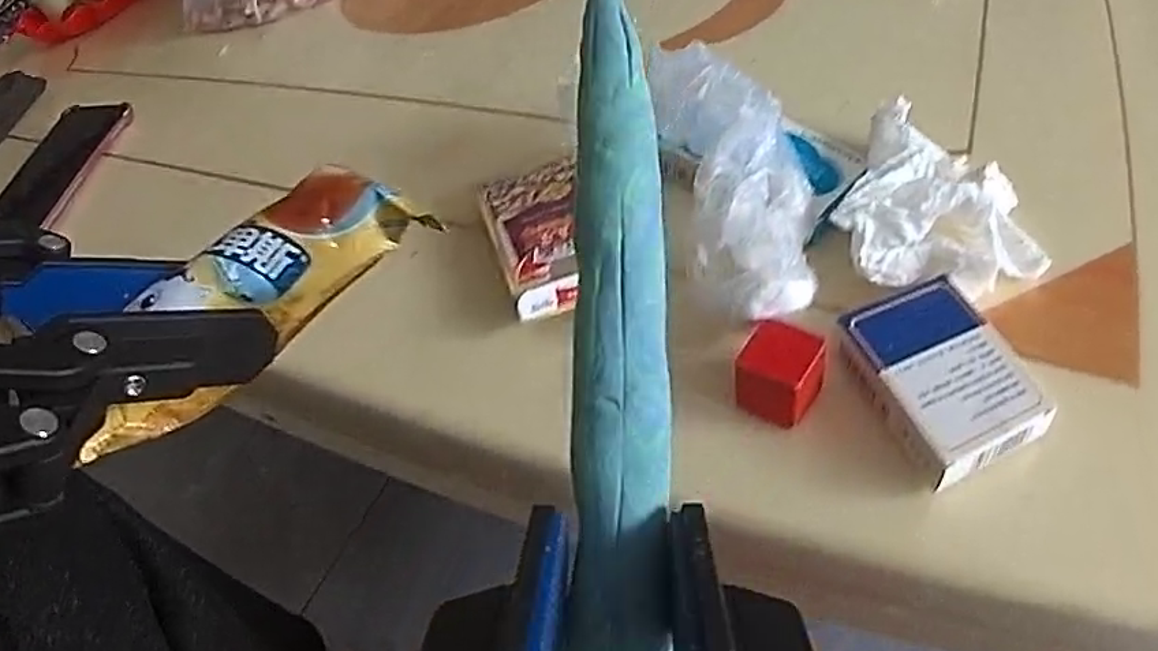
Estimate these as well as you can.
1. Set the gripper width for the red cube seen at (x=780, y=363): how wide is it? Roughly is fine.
4 cm
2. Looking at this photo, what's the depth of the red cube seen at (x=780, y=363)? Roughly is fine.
33 cm
